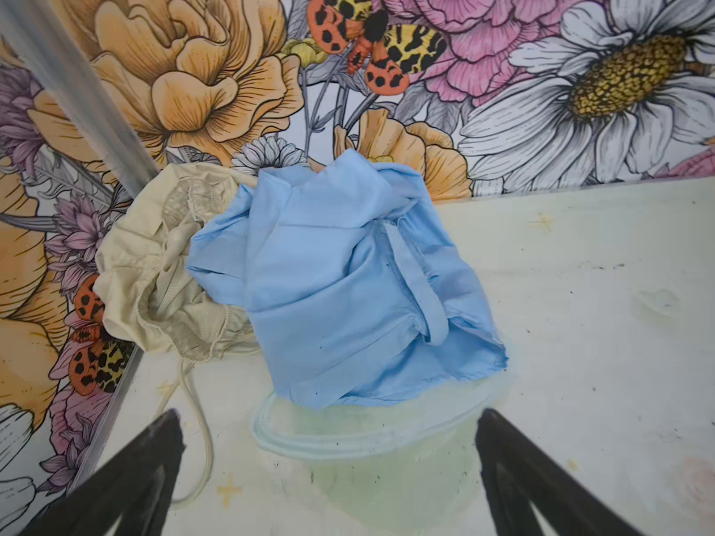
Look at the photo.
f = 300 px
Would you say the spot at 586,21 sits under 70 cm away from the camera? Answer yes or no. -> yes
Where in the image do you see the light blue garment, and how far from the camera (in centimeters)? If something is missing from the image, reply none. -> 343,288, 27.0 cm
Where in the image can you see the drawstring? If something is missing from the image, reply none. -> 209,455
